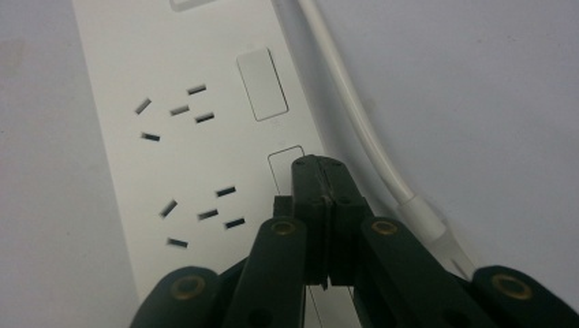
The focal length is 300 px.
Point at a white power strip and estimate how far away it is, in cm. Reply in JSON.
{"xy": [208, 126], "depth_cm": 11.8}
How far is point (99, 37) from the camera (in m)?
0.129
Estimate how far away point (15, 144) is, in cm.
14.8
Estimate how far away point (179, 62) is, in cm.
12.4
